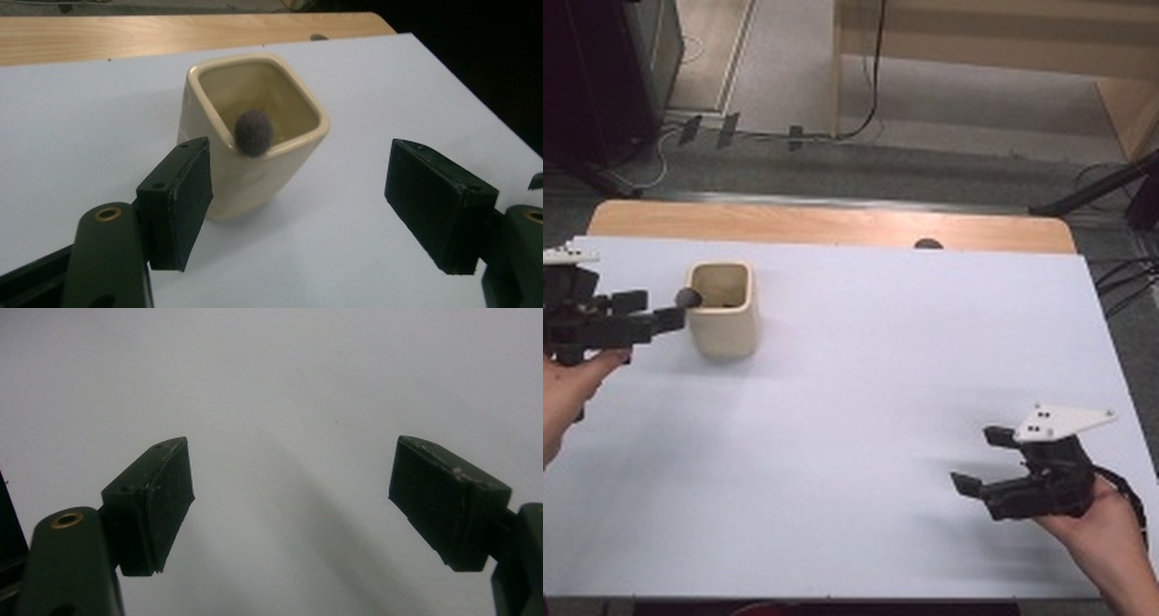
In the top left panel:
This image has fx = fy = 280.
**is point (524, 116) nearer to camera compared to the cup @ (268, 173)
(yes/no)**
no

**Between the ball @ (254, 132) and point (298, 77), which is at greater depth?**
Point (298, 77) is farther.

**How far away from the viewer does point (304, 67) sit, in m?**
I'd estimate 0.410m.

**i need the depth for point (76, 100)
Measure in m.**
Its depth is about 0.261m.

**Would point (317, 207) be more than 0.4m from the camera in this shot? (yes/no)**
no

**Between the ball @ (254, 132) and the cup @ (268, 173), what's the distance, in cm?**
I get 5.9cm.

